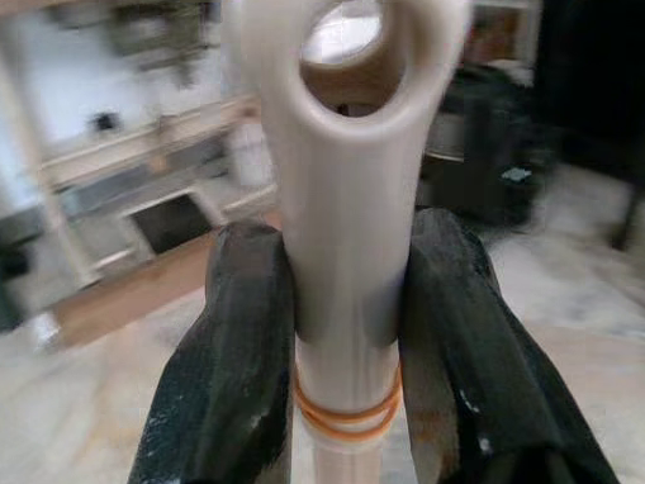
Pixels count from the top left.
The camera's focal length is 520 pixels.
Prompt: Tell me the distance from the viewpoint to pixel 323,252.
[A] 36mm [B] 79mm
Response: B

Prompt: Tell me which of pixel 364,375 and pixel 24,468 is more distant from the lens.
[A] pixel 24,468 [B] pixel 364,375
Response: A

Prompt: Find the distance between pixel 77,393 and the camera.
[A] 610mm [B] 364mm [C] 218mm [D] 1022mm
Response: D

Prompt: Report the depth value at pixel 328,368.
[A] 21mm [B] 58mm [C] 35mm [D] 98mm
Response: D

